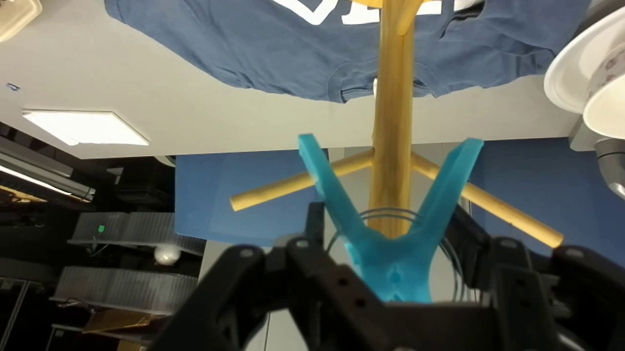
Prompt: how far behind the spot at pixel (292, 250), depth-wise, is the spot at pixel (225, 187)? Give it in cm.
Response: about 91.6 centimetres

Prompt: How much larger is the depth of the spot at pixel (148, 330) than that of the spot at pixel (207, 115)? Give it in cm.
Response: about 135.5 centimetres

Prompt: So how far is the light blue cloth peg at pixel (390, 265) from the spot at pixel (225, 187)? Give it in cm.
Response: about 94.0 centimetres

